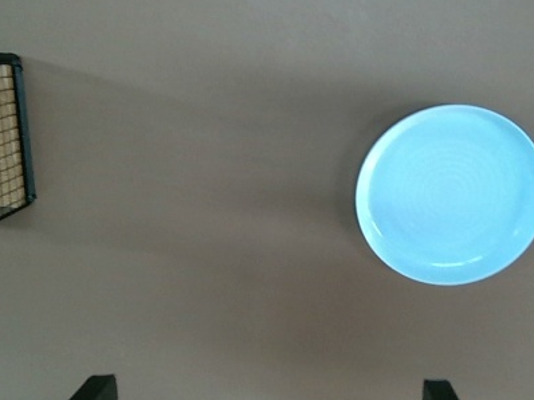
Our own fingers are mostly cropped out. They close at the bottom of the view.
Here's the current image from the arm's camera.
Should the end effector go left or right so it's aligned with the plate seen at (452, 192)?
right

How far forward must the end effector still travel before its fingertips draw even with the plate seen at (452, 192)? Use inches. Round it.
14 in

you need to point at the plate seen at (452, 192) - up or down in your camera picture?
up

